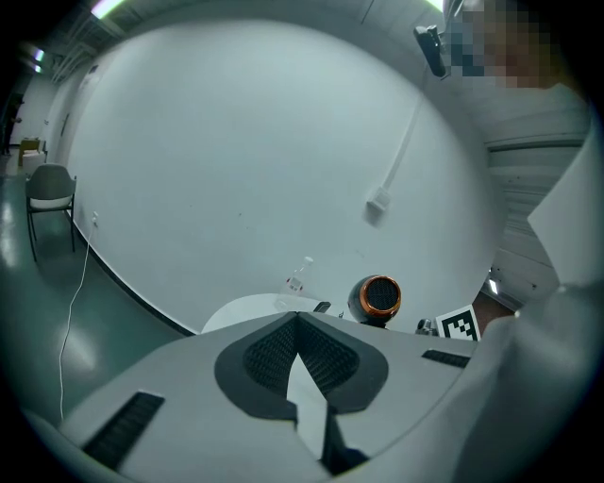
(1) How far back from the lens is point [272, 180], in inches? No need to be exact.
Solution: 22 in
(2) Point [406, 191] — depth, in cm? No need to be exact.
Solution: 61 cm
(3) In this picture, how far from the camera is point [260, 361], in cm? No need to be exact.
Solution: 6 cm
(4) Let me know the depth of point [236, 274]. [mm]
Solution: 652 mm
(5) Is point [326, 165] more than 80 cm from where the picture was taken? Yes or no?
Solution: no
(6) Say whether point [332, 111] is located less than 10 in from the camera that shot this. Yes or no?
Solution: no
